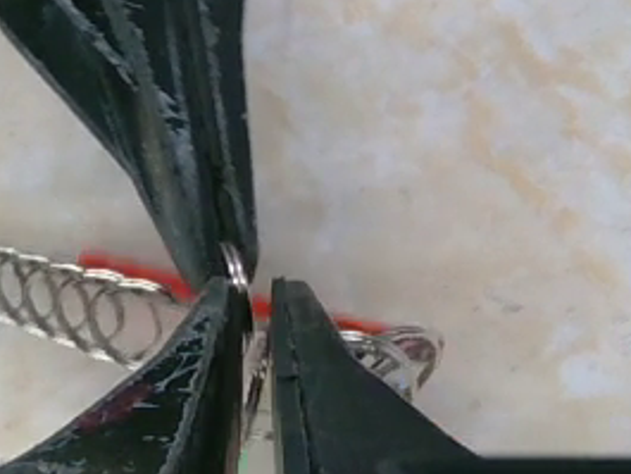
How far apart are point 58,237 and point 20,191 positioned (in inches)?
0.80

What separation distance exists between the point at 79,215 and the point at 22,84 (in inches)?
2.09

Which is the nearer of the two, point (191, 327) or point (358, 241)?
point (191, 327)

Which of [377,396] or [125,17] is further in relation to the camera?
[125,17]

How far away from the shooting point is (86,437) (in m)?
0.086

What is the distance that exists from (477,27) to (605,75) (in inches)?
1.88

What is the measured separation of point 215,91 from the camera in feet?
0.489

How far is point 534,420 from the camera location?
0.906 feet

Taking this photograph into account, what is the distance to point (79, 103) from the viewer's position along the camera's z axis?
0.583 feet

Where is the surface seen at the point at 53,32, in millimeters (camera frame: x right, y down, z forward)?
(-52, -41, 182)

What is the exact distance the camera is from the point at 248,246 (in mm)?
158

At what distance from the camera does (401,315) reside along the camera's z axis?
28.5cm

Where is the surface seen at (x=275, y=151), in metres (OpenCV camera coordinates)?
(-0.013, -0.028, 0.304)

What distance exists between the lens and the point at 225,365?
0.106 meters

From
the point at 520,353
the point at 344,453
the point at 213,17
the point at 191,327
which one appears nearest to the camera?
the point at 344,453

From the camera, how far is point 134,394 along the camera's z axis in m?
0.098

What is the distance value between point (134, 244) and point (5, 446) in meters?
0.069

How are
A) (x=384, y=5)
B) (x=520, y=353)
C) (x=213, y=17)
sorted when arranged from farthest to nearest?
(x=384, y=5) → (x=520, y=353) → (x=213, y=17)

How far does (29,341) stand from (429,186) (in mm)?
133

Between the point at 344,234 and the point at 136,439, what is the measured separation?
0.212 meters

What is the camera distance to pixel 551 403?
0.913ft

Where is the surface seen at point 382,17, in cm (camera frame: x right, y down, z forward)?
(2.4, -7.8, 32.9)

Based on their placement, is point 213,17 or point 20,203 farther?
point 20,203
